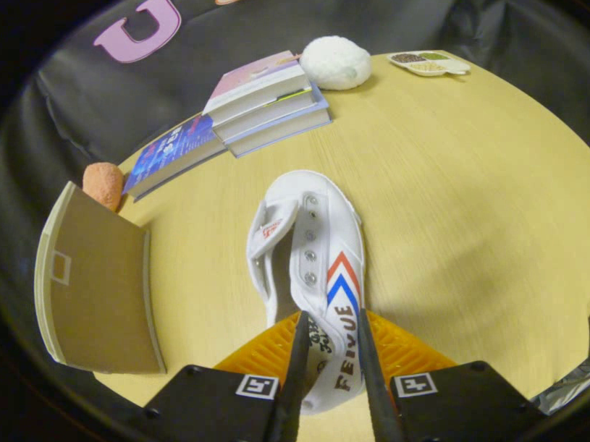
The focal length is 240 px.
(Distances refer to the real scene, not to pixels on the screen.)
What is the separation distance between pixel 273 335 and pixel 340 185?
7.42 inches

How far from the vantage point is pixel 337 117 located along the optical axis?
1.068ft

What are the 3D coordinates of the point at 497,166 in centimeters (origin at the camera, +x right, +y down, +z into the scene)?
(22.3, -7.6, 18.9)

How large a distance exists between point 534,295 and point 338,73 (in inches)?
16.99

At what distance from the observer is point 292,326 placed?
126 millimetres

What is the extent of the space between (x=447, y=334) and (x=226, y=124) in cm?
39.3

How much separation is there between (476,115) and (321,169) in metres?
0.259

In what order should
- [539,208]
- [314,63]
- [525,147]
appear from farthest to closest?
[314,63]
[525,147]
[539,208]

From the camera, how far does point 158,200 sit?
1.319ft

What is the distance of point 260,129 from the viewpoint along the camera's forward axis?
1.065 feet

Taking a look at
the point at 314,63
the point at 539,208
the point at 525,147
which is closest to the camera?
the point at 539,208

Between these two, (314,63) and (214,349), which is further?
(314,63)

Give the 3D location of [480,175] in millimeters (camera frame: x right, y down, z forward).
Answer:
(193, -59, 192)

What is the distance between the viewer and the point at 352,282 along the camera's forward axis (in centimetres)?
15.1

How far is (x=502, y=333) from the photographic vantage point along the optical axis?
0.114 metres

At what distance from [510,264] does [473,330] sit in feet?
0.242

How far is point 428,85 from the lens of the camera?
31.7 cm

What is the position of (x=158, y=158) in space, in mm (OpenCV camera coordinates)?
(-288, -147, 419)

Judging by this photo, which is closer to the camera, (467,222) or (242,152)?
(467,222)

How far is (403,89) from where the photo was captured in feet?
1.072

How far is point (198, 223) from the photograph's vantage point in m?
0.316

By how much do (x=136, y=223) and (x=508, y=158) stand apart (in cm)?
62.3

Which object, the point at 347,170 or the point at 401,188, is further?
the point at 347,170
